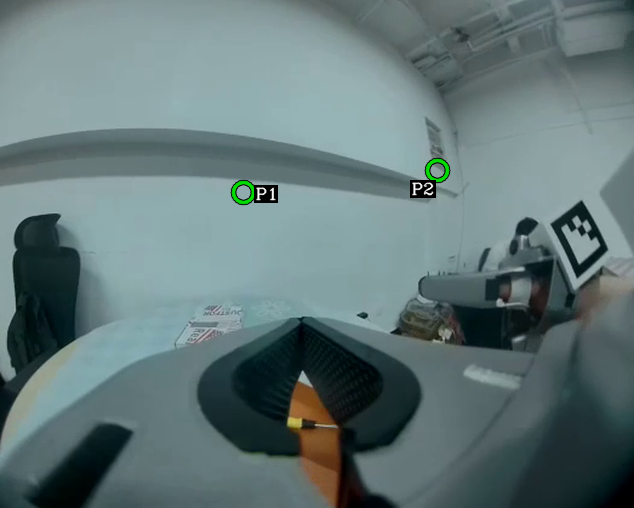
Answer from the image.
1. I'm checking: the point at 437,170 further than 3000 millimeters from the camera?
No
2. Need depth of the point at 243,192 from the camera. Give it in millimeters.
805
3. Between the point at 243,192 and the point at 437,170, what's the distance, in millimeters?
1881
